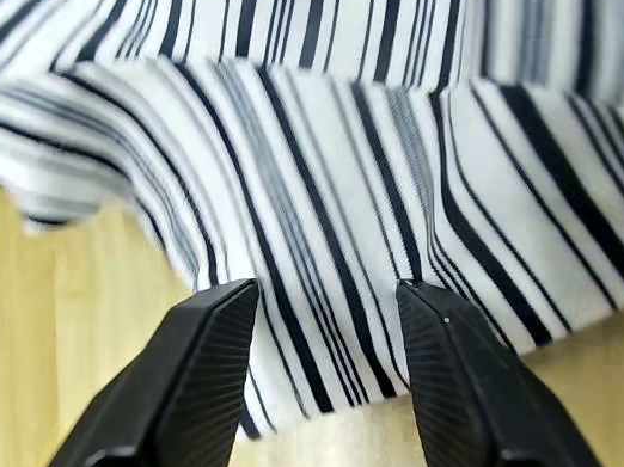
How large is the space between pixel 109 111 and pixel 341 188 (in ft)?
0.234

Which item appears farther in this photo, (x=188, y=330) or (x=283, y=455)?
(x=283, y=455)

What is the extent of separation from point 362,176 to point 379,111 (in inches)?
0.66

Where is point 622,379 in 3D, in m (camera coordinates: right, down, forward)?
(0.076, 0.035, 0.080)

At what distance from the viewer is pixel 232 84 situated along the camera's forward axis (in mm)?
107

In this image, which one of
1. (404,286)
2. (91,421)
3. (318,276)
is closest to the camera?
(91,421)

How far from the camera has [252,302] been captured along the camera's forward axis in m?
0.087

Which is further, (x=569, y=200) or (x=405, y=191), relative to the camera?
(x=405, y=191)

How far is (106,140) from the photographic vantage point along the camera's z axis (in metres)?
0.116

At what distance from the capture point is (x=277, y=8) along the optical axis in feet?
0.349

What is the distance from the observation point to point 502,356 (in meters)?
0.058

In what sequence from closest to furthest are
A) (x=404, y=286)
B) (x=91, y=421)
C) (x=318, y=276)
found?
(x=91, y=421) → (x=404, y=286) → (x=318, y=276)

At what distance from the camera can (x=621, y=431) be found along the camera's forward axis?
8.1 centimetres

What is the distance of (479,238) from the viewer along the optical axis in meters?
0.083

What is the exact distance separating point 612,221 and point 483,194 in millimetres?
26

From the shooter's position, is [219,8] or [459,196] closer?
[459,196]

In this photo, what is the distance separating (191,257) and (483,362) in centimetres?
9.1

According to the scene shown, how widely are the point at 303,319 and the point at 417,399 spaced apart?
4.2 centimetres

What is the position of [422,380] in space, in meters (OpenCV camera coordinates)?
(0.023, 0.030, 0.070)

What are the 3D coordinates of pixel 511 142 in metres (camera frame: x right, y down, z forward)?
(0.043, -0.019, 0.077)

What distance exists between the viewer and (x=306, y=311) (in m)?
0.103

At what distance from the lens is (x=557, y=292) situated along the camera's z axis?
0.253ft

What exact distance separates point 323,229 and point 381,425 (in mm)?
61
